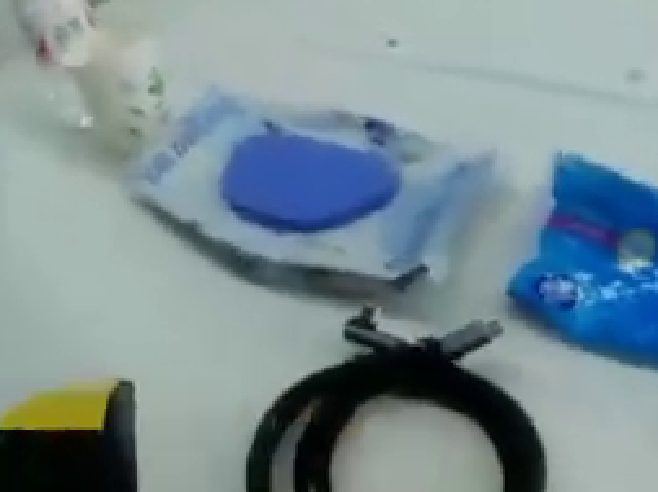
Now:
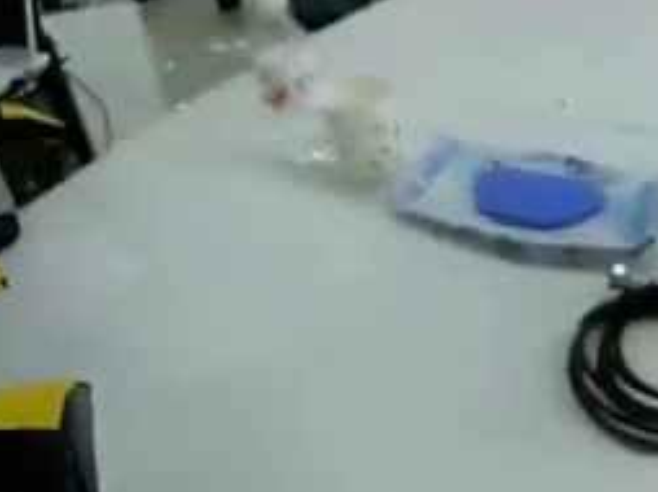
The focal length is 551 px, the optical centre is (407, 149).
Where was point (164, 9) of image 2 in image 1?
out of view
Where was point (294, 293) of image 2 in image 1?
[10, 298]
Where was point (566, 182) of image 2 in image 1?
[354, 157]
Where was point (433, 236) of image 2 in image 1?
[168, 230]
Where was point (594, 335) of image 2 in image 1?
[309, 415]
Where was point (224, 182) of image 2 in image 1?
[7, 148]
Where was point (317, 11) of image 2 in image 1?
out of view
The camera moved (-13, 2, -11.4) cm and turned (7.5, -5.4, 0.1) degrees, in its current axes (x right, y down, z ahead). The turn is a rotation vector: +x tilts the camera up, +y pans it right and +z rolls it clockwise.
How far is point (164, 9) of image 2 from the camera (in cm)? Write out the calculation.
Same point in image 1: out of view, so can't triangulate
Estimated depth ≈ 445.9 cm
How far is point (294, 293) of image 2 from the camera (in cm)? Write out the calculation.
Same point in image 1: (10, 298)
Lens distortion: too large to triangulate
Estimated depth ≈ 37.6 cm
